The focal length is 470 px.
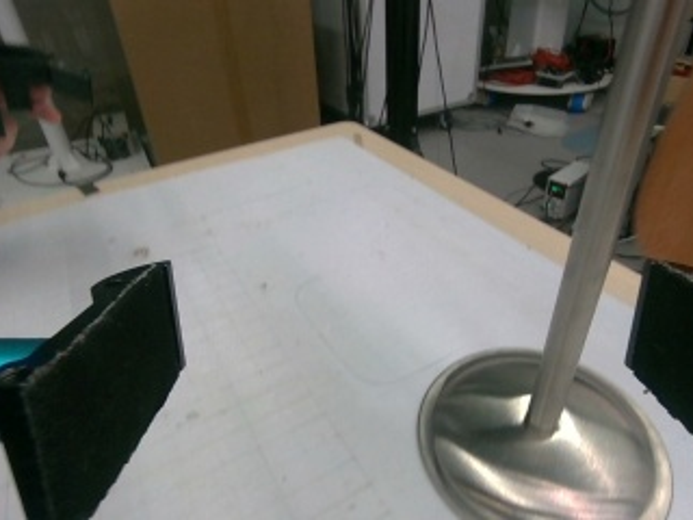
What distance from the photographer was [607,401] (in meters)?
0.304

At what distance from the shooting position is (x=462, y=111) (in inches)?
112.29

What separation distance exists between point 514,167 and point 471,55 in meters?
0.696

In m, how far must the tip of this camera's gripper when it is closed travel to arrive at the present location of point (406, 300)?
0.305

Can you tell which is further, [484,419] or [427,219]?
[427,219]

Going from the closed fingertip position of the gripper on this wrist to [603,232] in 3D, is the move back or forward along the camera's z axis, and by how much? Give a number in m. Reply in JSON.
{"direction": "forward", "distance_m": 0.085}

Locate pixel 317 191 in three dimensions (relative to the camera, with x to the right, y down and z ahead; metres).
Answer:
(-0.037, -0.086, 0.598)

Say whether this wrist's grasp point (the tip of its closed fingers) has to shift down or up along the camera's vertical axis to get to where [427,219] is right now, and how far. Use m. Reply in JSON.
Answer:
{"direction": "up", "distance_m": 0.051}

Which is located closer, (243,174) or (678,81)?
(243,174)

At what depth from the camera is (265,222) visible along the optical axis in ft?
1.781

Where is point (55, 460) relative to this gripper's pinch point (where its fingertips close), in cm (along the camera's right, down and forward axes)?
(-4.6, 1.8, -5.5)

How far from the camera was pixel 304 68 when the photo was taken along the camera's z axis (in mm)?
2005

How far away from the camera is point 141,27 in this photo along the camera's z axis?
5.616 feet

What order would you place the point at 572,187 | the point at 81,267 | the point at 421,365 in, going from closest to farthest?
the point at 421,365 → the point at 81,267 → the point at 572,187

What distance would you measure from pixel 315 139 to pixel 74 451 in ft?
2.500

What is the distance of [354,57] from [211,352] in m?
1.348

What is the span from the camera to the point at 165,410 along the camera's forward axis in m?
0.329

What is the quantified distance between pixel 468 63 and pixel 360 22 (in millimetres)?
1175

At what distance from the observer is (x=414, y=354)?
359 millimetres

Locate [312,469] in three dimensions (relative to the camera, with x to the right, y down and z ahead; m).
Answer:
(-0.020, 0.127, 0.287)

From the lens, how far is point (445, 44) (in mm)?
2333

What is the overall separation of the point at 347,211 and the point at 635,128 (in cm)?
39.2

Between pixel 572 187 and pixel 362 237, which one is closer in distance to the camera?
pixel 362 237

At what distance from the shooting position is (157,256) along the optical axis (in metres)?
0.497

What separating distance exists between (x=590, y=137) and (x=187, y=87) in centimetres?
197.8

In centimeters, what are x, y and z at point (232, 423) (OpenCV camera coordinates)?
(-7.6, 11.0, 31.7)

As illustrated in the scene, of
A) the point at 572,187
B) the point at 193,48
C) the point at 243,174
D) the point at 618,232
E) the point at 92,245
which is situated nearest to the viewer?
the point at 618,232
